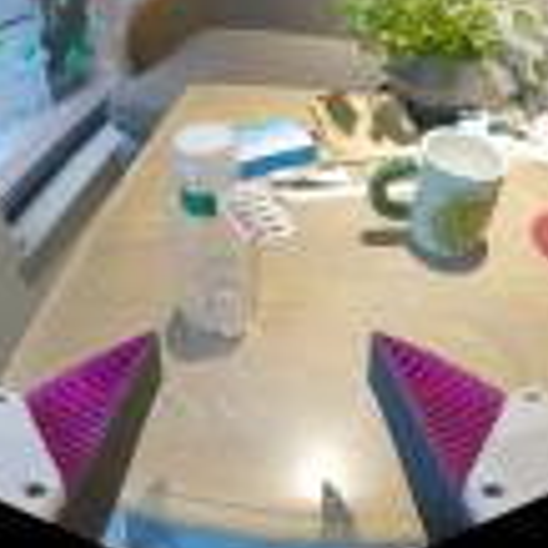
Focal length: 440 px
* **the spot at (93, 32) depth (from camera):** 125.9cm
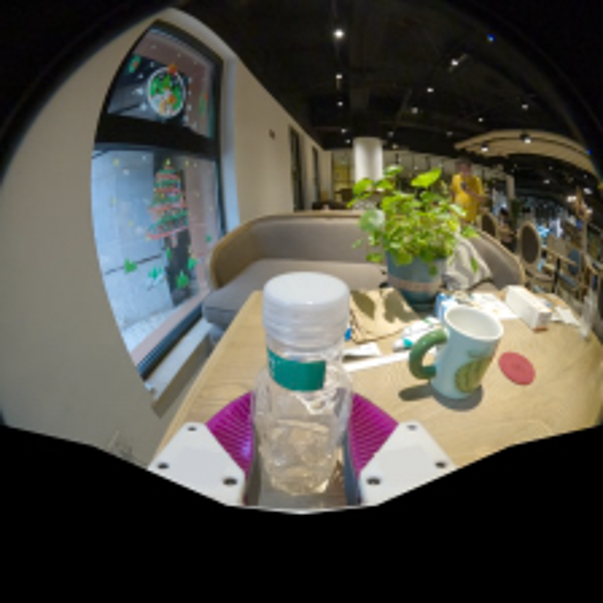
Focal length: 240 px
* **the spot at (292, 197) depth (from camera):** 332.6cm
